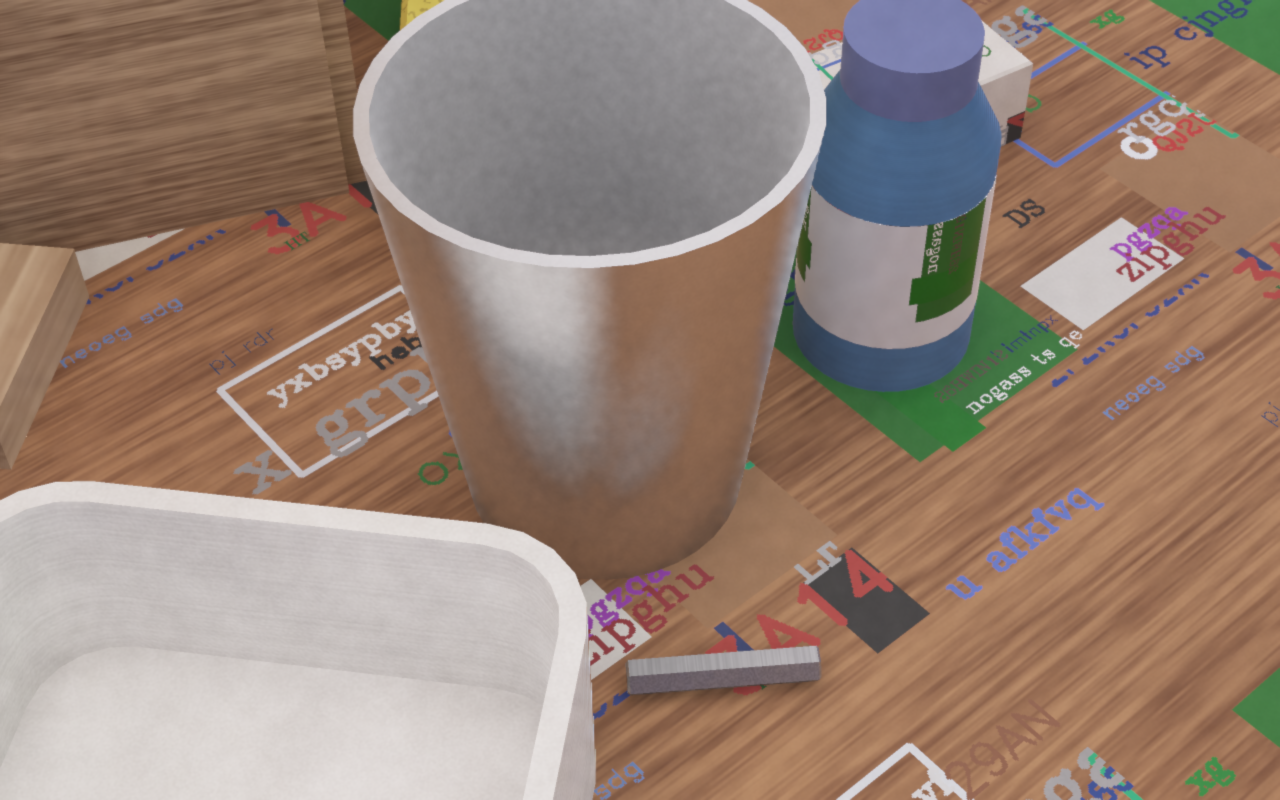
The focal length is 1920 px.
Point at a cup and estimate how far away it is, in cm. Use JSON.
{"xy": [595, 161], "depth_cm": 42.4}
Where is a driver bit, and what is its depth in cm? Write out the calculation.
Position in the image: (723, 670)
Edge pixels: (626, 677), (820, 663)
Span in pixels = √((820 - 626)² + (677 - 663)²) = 195 px
Real span ≈ 4.1 cm
Distance from the camera = focal length × real span / span in pixels = 1920 × 4.1 / 195 = 40.4 cm
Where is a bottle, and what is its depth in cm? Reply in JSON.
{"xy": [898, 198], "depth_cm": 41.7}
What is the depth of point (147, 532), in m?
0.380
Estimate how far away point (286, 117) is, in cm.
48.9
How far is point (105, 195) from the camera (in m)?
0.490
